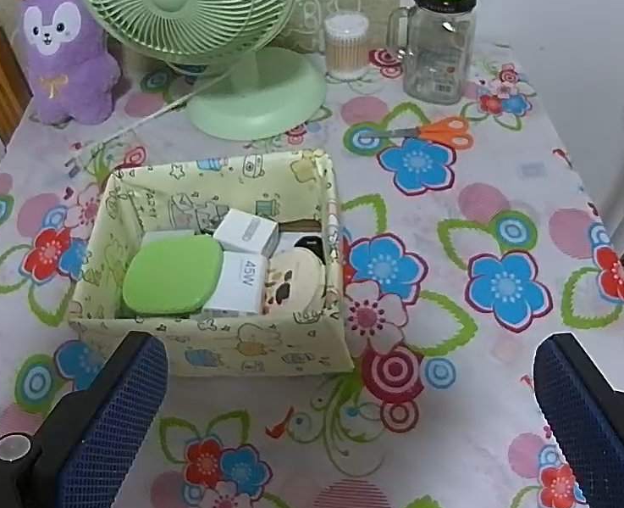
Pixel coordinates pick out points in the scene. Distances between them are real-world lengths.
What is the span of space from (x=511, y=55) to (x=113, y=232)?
56.6 centimetres

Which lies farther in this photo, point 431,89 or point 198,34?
point 431,89

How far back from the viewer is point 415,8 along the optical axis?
0.53m

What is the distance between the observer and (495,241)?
47.5cm

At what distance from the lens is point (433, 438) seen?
37.5 centimetres

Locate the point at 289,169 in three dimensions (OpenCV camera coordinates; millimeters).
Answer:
(-19, -70, 429)

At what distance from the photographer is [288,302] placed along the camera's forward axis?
1.352ft

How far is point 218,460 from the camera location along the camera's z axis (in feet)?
1.24

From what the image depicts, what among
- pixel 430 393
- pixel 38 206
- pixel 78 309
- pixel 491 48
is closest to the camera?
pixel 78 309

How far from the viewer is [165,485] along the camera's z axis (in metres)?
0.37

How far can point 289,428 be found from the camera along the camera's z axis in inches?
15.39

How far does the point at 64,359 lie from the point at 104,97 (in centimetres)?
35.0

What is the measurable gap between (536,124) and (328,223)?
1.106 ft

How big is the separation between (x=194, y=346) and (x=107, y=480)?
0.899ft

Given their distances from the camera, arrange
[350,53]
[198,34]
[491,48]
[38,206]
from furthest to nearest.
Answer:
[491,48]
[350,53]
[38,206]
[198,34]

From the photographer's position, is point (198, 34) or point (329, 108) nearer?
point (198, 34)

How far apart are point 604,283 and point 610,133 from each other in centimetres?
54.6

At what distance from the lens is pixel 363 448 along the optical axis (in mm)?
377

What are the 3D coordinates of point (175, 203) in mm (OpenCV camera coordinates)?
(-121, -43, 451)

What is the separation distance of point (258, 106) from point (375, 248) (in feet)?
0.76

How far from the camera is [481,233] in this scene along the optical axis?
0.48 metres

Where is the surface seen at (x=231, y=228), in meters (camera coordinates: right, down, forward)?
(-0.068, -0.021, 0.441)

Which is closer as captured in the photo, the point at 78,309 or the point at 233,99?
the point at 78,309
